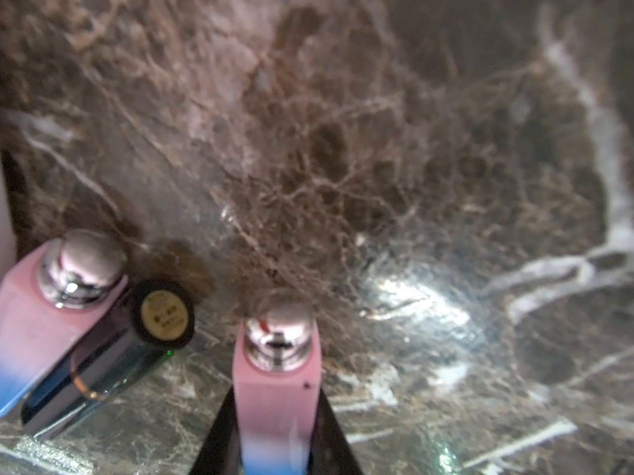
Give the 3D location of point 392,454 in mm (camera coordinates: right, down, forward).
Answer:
(27, 75, 110)

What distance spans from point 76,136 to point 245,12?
44mm

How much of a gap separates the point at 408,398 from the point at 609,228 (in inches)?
2.49

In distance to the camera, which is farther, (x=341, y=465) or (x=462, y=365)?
(x=462, y=365)

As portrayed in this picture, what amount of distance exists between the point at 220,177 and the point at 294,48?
2.7cm

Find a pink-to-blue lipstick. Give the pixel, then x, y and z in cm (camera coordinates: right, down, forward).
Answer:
(276, 378), at (-0.9, 3.0, 6.4)

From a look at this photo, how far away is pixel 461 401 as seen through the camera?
0.09 m

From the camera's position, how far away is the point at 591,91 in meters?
0.05

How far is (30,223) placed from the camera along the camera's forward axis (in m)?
0.07

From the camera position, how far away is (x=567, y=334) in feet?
0.26

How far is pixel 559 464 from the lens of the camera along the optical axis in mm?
106

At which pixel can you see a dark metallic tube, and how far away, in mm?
(123, 359), 64 mm

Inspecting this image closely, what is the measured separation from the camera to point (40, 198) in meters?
0.06

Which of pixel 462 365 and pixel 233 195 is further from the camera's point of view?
pixel 462 365

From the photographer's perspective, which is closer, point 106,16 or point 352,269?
point 106,16

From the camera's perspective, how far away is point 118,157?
0.191ft

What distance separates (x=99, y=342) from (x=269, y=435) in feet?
0.16

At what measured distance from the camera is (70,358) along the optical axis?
0.216 ft

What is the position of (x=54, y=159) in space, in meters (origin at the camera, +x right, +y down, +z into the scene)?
(-0.061, -0.017, 0.058)
